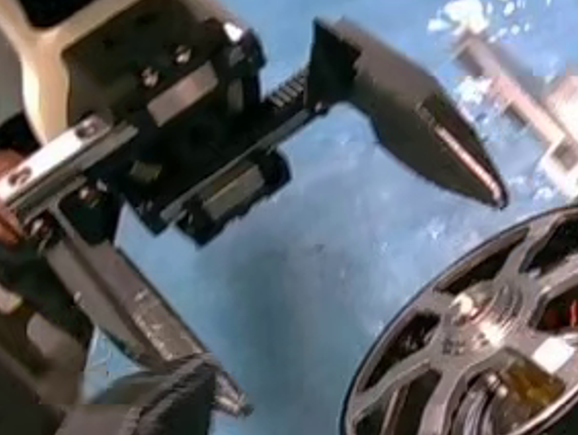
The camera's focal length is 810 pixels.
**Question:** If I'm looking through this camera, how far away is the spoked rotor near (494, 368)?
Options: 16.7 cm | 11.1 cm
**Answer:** 16.7 cm

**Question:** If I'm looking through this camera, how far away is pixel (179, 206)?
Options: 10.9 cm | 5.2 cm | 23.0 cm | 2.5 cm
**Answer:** 23.0 cm

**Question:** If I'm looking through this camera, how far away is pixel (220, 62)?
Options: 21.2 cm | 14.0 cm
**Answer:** 21.2 cm

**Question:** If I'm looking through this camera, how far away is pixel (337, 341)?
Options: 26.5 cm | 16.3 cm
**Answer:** 26.5 cm

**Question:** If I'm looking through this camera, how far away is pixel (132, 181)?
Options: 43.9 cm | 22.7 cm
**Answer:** 22.7 cm

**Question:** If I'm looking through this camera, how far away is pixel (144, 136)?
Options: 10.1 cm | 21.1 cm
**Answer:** 21.1 cm

